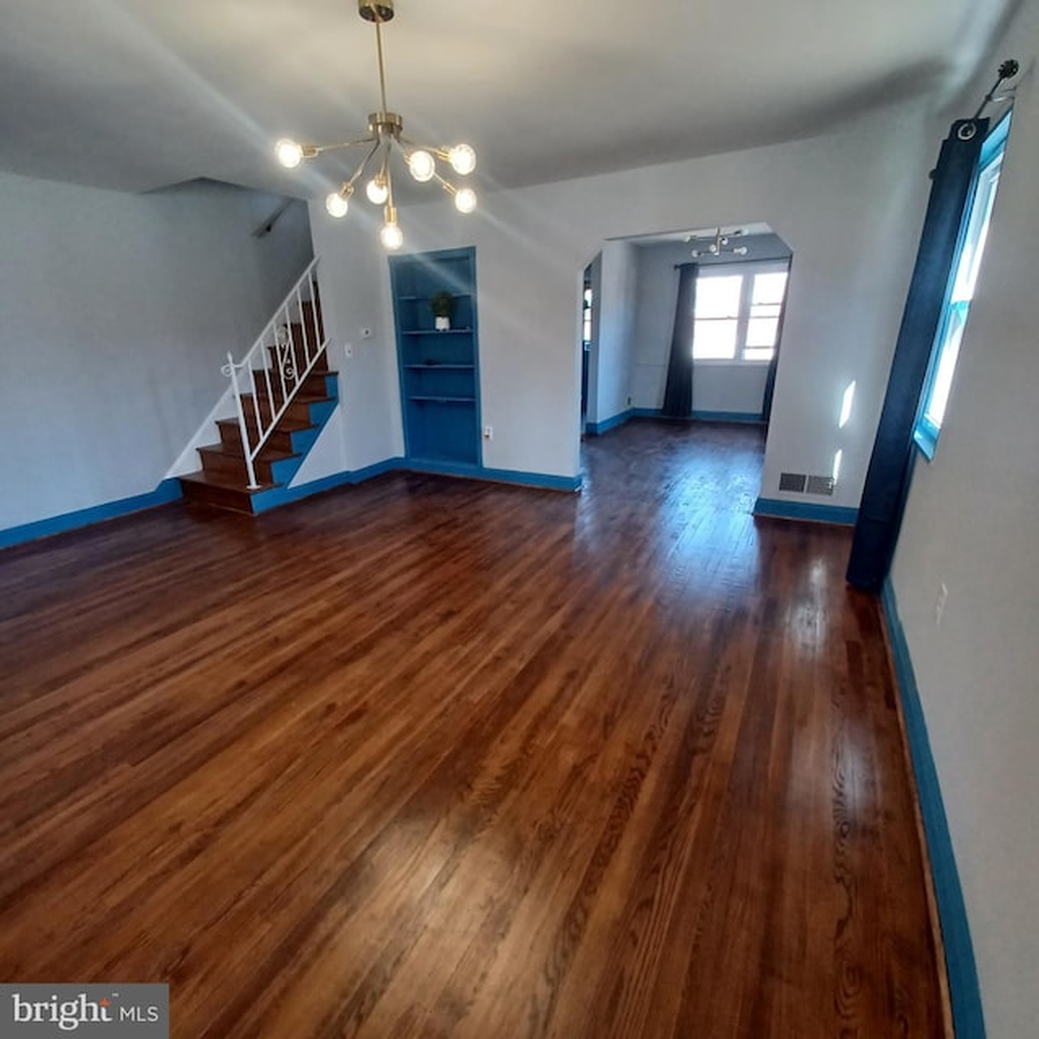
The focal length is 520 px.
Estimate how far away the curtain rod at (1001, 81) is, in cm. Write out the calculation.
Opposite edges: (1010, 58), (978, 119)
Real size ≈ 25.9 cm
Size in pixels = √((1010 − 978)² + (119 − 58)²) = 69 px
Distance = focal length × real size ÷ size in pixels = 520 × 25.9 ÷ 69 = 195.2 cm
